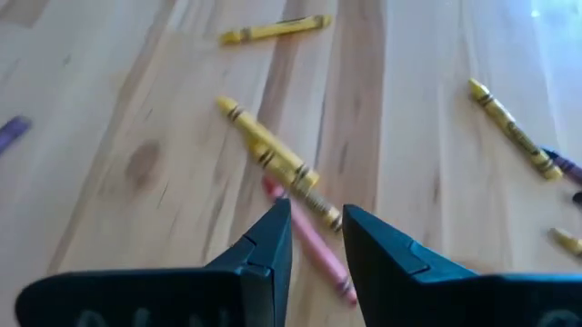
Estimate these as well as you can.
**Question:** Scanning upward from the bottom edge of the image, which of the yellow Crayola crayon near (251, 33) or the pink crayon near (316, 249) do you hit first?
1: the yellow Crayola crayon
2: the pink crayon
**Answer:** 2

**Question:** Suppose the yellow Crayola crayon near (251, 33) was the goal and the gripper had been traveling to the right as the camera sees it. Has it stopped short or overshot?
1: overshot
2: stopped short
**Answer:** 1

